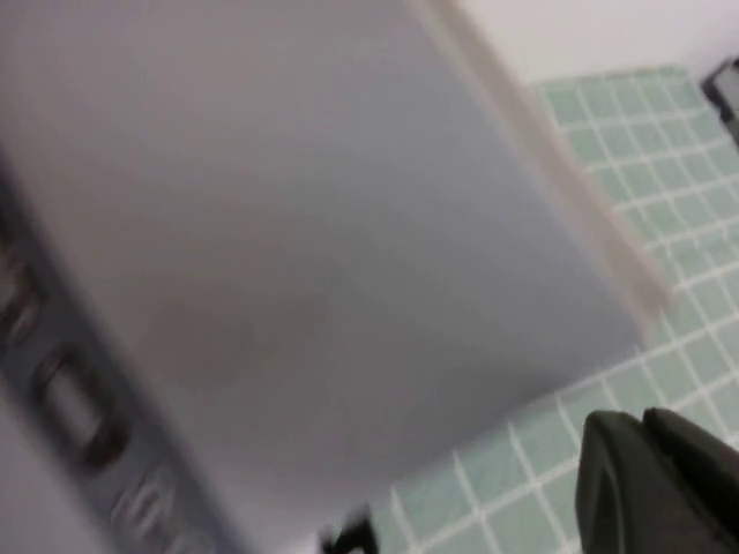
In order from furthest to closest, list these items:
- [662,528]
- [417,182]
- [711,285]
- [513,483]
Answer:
1. [711,285]
2. [513,483]
3. [417,182]
4. [662,528]

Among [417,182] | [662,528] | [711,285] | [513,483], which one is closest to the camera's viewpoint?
[662,528]

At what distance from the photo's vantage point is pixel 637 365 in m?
0.536

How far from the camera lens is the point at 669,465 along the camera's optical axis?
0.309 ft

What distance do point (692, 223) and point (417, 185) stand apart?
591 millimetres

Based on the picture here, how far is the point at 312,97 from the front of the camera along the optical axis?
0.500 ft

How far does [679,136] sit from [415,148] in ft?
2.184

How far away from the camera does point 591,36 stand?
60.8cm

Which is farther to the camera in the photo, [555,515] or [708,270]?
[708,270]

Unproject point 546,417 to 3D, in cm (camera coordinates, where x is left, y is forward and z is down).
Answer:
(-11.6, 46.9, 8.9)

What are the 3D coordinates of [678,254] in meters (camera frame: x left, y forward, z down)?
(-0.271, 0.628, -0.026)

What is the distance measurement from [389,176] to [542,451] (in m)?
0.348

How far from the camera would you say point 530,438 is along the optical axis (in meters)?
0.454

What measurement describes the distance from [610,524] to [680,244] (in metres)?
0.594

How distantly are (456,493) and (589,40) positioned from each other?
0.416m

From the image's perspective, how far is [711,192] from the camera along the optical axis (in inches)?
27.76

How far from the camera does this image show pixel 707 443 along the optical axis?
10.1 cm

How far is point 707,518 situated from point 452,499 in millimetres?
338

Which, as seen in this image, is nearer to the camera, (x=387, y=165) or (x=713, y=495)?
(x=713, y=495)

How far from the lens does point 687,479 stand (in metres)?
0.094

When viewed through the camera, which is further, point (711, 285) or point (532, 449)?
point (711, 285)

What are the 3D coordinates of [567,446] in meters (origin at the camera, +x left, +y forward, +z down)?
(-0.129, 0.466, 0.107)

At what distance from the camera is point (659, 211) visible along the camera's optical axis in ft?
2.118
